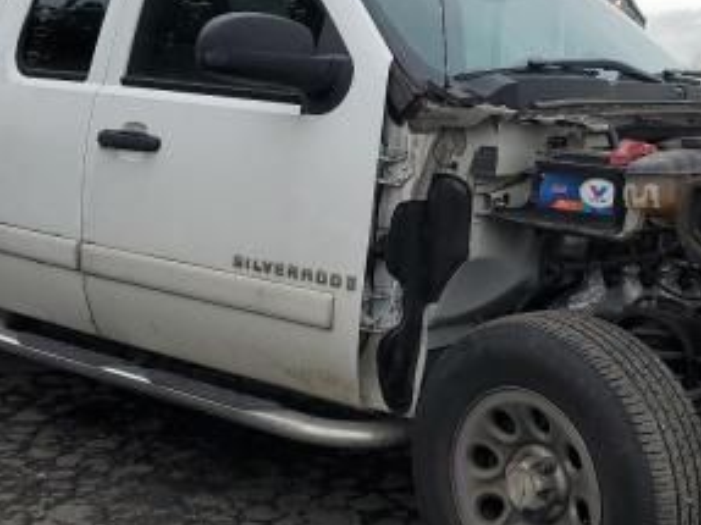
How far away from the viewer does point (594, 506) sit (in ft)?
9.99

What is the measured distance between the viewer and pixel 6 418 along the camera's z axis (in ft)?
16.6

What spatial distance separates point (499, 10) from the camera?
422cm

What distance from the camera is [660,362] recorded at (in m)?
3.10

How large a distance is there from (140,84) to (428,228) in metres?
1.29

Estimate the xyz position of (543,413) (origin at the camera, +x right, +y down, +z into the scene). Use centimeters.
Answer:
(48, 37, 318)

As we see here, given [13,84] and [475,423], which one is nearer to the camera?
[475,423]

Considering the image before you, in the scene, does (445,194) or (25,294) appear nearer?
(445,194)

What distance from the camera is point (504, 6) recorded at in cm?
427

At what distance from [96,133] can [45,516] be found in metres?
1.25

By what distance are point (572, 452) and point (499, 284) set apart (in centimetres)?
67

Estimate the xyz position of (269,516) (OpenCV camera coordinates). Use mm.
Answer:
(-255, 806, 4104)

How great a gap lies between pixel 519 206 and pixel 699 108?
80 centimetres

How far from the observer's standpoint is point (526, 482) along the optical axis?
3.20 m

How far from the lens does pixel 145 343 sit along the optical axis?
14.2ft

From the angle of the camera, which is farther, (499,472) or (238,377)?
(238,377)

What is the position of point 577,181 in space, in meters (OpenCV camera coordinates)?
(0.58, -0.21, 3.28)

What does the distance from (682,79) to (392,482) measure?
1.70m

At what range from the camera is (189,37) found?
418 centimetres

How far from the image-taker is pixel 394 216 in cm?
350

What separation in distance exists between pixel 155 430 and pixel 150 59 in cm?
148
